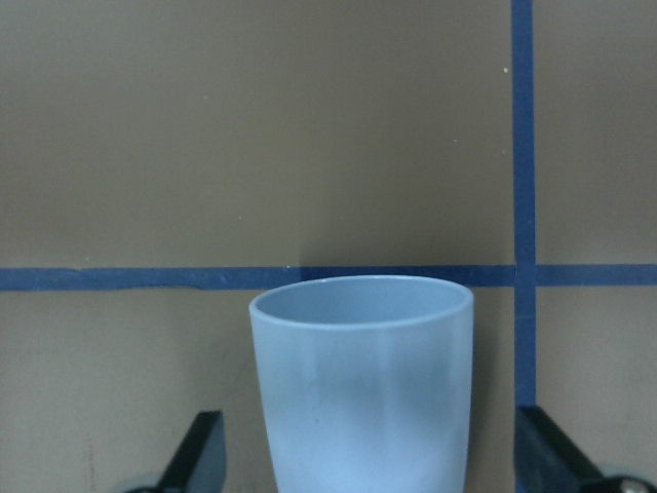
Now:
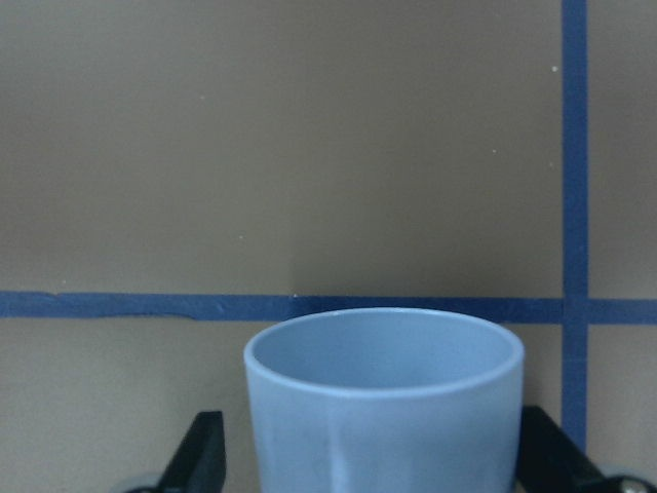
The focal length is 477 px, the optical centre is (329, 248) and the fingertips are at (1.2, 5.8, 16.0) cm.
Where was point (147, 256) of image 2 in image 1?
[158, 235]
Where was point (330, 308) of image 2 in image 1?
[318, 277]
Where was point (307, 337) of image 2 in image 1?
[299, 300]
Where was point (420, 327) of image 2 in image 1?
[393, 289]
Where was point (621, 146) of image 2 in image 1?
[562, 135]
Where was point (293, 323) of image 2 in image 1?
[286, 288]
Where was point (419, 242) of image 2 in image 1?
[393, 220]
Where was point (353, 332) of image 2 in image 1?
[337, 295]
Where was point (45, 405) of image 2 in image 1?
[71, 366]
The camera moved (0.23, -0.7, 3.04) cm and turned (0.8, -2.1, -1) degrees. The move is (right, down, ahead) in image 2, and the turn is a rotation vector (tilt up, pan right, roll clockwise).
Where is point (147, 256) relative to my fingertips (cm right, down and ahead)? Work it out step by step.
In image 1: (158, 235)
Lens distortion: small
Corrected for the turn = (158, 235) rotated by (-0.8, 2.1, 1) degrees = (178, 239)
Parallax in x = 178 - 147 = 31 px
Pixels from centre = 178 - 329 = -151 px
Depth = (focal length · move right - pixels from centre · move ahead) / parallax = (477 · 0.23 - (-151) · 3.04) / 31 = (109.71 - (-459.04)) / 31 = 568.75 / 31 = 18.3 cm
Right of the camera = (x - centre x) · depth / focal length = (147 - 329) · 18.3 / 477 = -7.0 cm
Down from the camera = (y - centre y) · depth / focal length = (256 - 248) · 18.3 / 477 = 0.3 cm
Offset = (right, down, depth) - fingertips = (-7.0, 0.3, 18.3) - (1.2, 5.8, 16.0) = (-8.2, -5.5, 2.3) cm
Is that point where the fingertips would close? no
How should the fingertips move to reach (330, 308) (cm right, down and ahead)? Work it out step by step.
In image 1: (318, 277)
Lens distortion: small
Corrected for the turn = (318, 277) rotated by (-0.8, 2.1, 1) degrees = (335, 284)
Parallax in y = 284 - 308 = -24 px
Pixels from centre = 284 - 248 = 36 px
Depth = (focal length · move down - pixels from centre · move ahead) / parallax = (477 · (-0.7) - 36 · 3.04) / (-24) = (-333.9 - 109.44) / (-24) = -443.34 / (-24) = 18.5 cm
Right of the camera = (x - centre x) · depth / focal length = (330 - 329) · 18.5 / 477 = 0.0 cm
Down from the camera = (y - centre y) · depth / focal length = (308 - 248) · 18.5 / 477 = 2.3 cm
Offset = (right, down, depth) - fingertips = (0.0, 2.3, 18.5) - (1.2, 5.8, 16.0) = (-1.2, -3.5, 2.5) cm
Is that point where the fingertips would close? no
